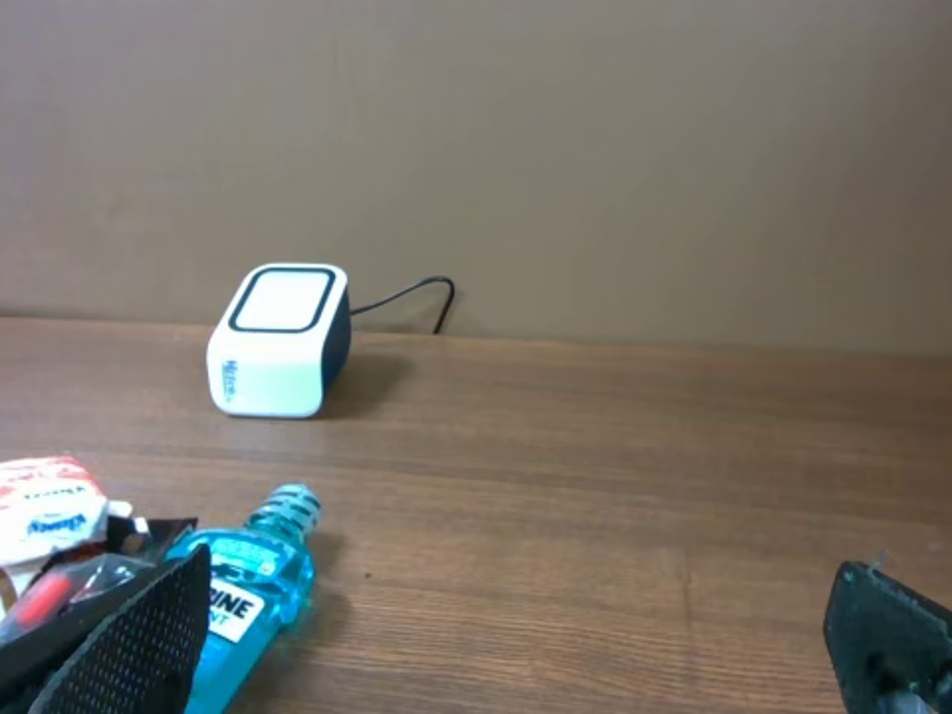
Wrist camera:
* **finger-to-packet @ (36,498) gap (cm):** 34.1
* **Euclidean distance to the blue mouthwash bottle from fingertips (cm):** 25.3
